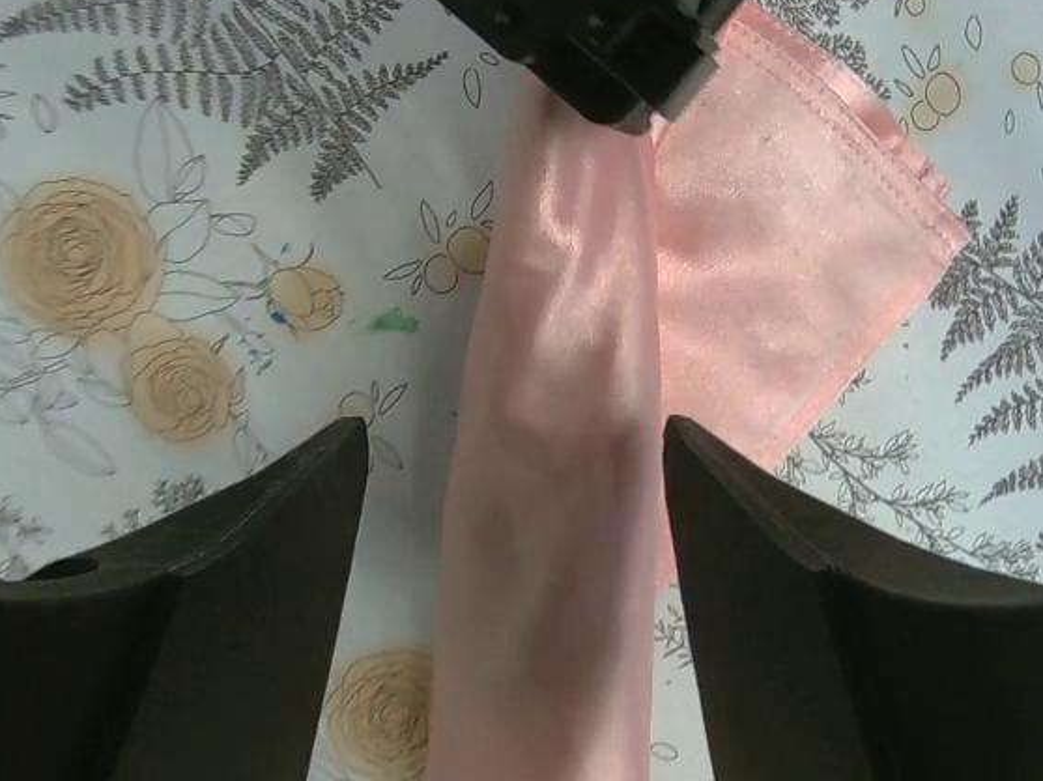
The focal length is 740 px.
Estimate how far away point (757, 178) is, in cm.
18.8
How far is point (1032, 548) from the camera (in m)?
0.21
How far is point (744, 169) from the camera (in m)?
0.19
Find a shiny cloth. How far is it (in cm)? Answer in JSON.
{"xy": [713, 268], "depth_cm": 19.0}
